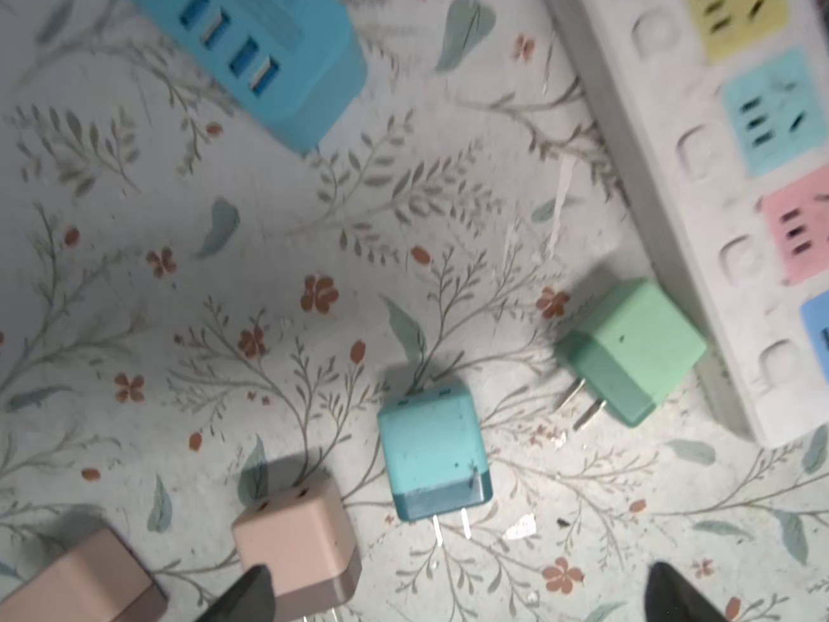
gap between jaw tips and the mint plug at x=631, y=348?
About 4.5 in.
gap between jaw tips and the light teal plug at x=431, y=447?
About 3.2 in.
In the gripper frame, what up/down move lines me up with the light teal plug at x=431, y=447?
Down by 1.0 in.
